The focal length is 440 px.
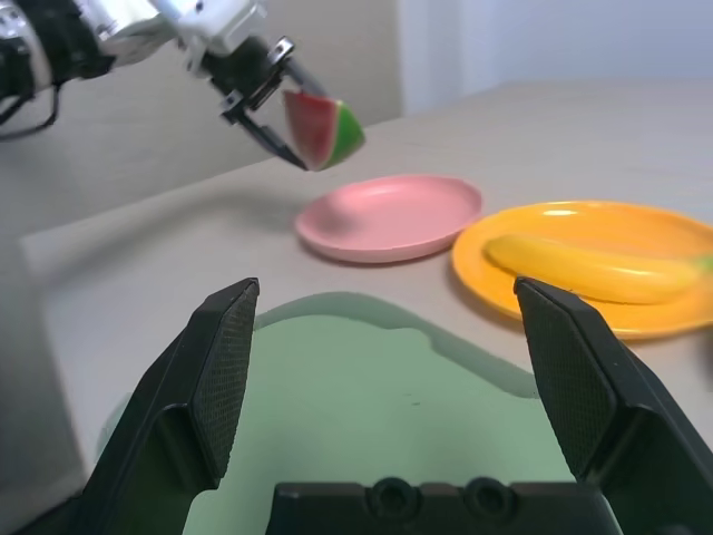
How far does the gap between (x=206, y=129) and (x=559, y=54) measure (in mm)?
776

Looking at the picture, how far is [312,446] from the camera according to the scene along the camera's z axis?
0.737ft

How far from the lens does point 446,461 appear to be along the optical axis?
0.207 metres

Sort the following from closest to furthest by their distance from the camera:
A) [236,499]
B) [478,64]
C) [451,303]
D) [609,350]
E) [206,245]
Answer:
1. [609,350]
2. [236,499]
3. [451,303]
4. [206,245]
5. [478,64]

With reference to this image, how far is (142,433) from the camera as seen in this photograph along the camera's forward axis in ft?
0.236

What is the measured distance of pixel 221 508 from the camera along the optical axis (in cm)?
19.9

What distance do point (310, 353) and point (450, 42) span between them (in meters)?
1.068

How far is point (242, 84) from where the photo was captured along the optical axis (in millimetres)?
377

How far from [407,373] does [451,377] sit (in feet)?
0.086

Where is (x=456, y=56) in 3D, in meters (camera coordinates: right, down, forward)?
(0.269, -0.537, 1.111)

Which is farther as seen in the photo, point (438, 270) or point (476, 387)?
point (438, 270)

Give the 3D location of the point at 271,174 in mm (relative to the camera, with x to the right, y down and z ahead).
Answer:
(-120, -140, 663)

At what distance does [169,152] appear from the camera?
90.7 cm

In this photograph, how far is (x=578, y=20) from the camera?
2.908 feet

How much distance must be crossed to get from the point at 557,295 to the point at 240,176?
0.633 m

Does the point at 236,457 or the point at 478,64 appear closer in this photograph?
the point at 236,457

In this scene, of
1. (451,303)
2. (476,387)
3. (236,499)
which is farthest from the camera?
(451,303)

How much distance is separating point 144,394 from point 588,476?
0.283 feet

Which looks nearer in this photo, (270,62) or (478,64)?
(270,62)

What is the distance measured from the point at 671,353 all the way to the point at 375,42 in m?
1.057

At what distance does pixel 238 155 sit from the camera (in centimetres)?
99.0

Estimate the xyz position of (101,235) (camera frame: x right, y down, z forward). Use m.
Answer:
(-0.310, -0.039, 0.544)

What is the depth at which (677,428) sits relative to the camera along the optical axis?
0.070 metres
